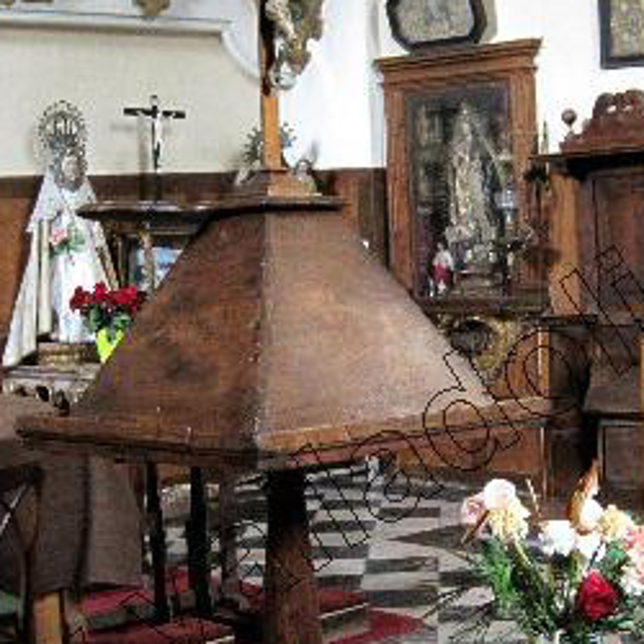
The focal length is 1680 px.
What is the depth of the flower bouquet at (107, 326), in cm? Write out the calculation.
Edges: (141, 289), (99, 360)
Actual span ≈ 31.0 cm
Span in pixels = √((141 - 99)² + (360 - 289)²) = 82 px
Distance = focal length × actual span / span in pixels = 1680 × 31.0 / 82 = 635.1 cm
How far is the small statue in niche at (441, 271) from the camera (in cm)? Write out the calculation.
Edges: (443, 239), (443, 296)
Actual span ≈ 32.0 cm
Span in pixels = 296 - 239 = 57 px
Distance = focal length × actual span / span in pixels = 1680 × 32.0 / 57 = 943.2 cm
